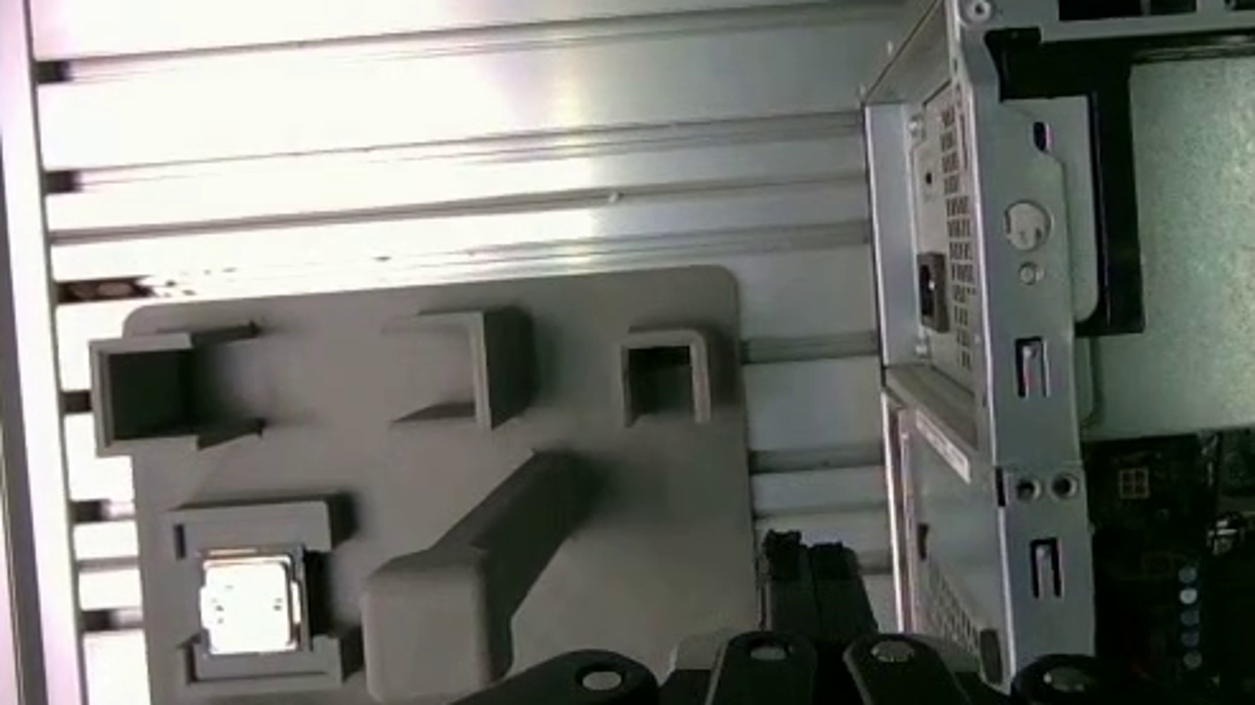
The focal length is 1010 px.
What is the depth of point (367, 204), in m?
0.363
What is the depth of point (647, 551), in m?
0.358
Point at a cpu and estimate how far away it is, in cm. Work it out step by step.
Pixel: (250, 607)
Edges: (199, 604), (299, 604)
Apparent size = 299 − 199 = 100 px
True size ≈ 3.4 cm
Depth = focal length × true size ÷ apparent size = 1010 × 3.4 ÷ 100 = 34.3 cm
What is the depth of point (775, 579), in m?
0.152
